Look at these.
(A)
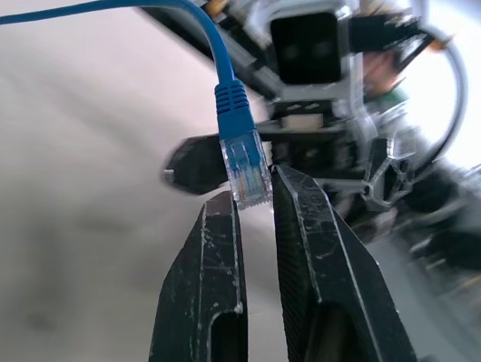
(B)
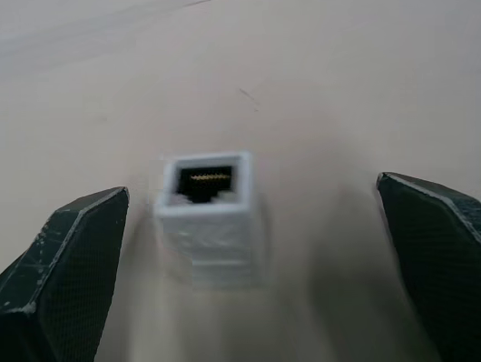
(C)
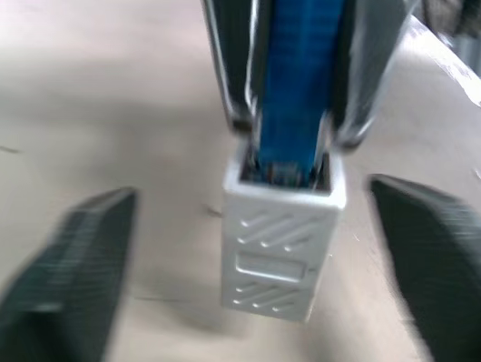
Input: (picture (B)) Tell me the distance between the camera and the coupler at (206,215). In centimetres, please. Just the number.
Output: 8.9
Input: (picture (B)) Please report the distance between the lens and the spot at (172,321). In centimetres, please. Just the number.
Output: 9.0
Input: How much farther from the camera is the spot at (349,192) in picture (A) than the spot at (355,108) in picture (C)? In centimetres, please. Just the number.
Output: 13.3
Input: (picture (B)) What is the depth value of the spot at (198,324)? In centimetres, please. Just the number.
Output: 9.0
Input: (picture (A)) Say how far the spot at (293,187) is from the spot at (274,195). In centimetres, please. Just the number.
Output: 1.0
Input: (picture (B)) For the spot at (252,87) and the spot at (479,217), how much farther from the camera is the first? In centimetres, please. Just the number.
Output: 8.6
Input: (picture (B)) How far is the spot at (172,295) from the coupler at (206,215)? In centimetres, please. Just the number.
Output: 2.4
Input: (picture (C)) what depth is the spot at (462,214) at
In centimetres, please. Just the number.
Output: 7.3
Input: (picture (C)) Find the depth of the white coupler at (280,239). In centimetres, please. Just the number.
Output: 8.2
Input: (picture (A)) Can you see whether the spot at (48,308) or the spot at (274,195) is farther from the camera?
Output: spot at (48,308)
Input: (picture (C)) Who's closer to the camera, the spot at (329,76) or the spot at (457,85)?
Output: spot at (329,76)
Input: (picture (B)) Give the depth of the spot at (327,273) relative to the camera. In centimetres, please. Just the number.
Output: 9.4
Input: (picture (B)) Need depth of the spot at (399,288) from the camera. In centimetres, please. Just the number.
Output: 8.9
